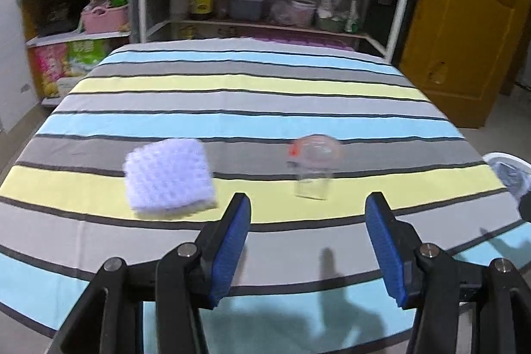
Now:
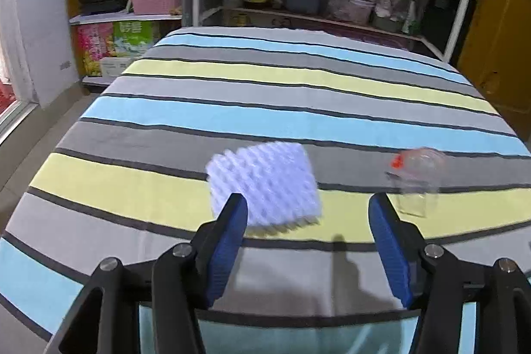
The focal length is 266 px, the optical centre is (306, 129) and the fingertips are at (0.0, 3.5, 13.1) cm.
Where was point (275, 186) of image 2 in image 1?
[170, 174]
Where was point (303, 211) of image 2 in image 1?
[196, 196]
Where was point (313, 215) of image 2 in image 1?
[207, 199]
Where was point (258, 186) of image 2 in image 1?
[156, 175]
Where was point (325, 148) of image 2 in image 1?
[232, 144]
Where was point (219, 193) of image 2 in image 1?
[129, 184]
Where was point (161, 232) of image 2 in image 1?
[95, 221]
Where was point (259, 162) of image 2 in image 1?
[157, 155]
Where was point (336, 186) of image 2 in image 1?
[239, 176]
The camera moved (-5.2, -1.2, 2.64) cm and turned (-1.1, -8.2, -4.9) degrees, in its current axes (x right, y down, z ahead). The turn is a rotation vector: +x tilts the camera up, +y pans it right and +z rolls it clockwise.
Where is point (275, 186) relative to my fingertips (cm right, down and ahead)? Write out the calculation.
In image 1: (170, 174)
Lens distortion: too large to triangulate
Depth ≈ 14.5 cm
Right of the camera = (x - centre x) · depth / focal length = (275 - 306) · 14.5 / 266 = -1.7 cm
Down from the camera = (y - centre y) · depth / focal length = (186 - 129) · 14.5 / 266 = 3.1 cm
From the fingertips = (right, down, depth) - fingertips = (-1.7, 3.1, 14.5) - (0.0, 3.5, 13.1) = (-1.7, -0.4, 1.4) cm
Between the fingers? maybe
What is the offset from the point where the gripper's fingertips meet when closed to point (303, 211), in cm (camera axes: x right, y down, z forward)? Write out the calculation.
In image 1: (196, 196)
Lens distortion: too large to triangulate
Depth ≈ 15.1 cm
Right of the camera ≈ -0.2 cm
Down from the camera ≈ 4.9 cm
From the fingertips = (right, down, depth) - fingertips = (-0.2, 4.9, 15.1) - (0.0, 3.5, 13.1) = (-0.2, 1.4, 2.0) cm
Between the fingers? no
